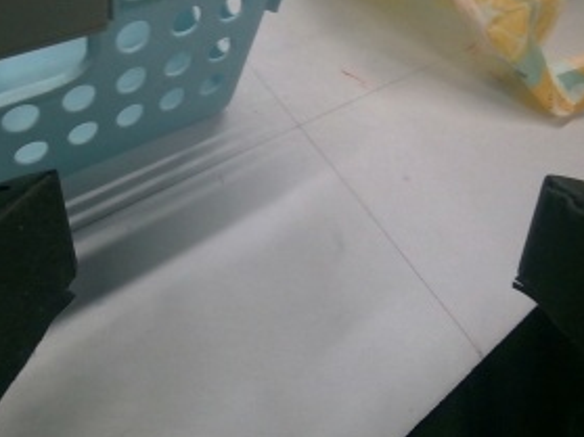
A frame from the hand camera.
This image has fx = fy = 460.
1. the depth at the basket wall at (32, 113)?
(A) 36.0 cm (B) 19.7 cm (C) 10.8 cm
C
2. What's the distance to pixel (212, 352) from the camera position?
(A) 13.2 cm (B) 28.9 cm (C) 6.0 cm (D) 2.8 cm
A
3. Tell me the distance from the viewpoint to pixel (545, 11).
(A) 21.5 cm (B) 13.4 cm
A
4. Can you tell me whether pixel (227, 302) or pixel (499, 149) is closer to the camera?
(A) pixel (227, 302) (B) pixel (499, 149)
A
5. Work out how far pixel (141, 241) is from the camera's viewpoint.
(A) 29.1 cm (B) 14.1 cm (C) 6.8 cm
B
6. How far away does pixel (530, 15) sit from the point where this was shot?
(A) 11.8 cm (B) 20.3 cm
B
